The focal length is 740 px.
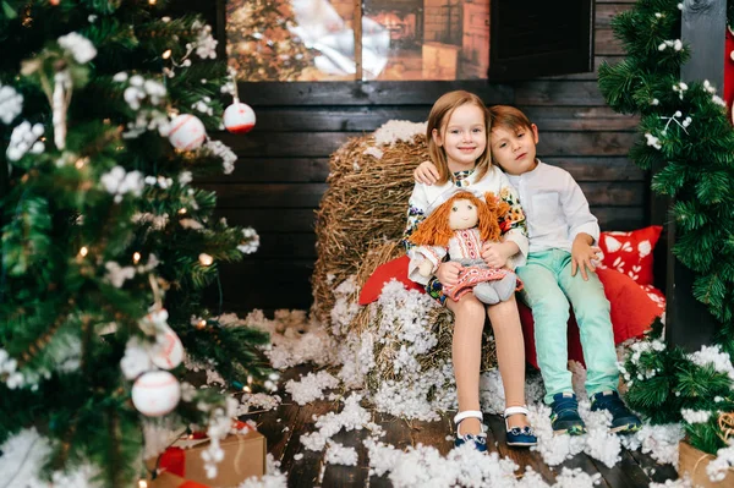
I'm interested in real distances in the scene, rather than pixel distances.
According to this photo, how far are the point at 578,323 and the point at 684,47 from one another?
3.18 feet

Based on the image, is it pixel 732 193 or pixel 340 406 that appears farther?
pixel 340 406

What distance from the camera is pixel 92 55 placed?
138 cm

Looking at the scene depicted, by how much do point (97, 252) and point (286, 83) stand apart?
2813mm

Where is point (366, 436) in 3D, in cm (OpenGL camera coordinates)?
(0, -62, -241)

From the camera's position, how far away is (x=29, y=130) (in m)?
1.60

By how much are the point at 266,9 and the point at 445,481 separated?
2975mm

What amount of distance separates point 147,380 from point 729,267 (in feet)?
5.24

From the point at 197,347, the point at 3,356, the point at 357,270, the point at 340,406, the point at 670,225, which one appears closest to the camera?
the point at 3,356

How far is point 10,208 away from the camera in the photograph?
1.54 m

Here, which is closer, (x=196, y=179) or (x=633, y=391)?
(x=633, y=391)

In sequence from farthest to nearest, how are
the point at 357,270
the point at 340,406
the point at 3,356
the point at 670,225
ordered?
1. the point at 357,270
2. the point at 340,406
3. the point at 670,225
4. the point at 3,356

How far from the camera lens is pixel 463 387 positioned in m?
2.37

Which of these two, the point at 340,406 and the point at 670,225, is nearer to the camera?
the point at 670,225

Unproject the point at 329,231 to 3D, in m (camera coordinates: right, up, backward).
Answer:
(-0.17, 0.05, -3.31)

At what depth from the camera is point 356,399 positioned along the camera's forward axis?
2652mm

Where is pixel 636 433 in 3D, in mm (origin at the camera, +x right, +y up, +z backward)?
(822, -578, -2262)

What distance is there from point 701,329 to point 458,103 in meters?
1.11

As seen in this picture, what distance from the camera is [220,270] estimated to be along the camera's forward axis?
4230 millimetres

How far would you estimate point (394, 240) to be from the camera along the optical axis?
3.21 metres

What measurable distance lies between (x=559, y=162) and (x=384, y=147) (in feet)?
4.59

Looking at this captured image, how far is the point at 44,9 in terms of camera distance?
156 centimetres

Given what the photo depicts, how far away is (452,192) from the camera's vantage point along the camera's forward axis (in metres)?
2.69
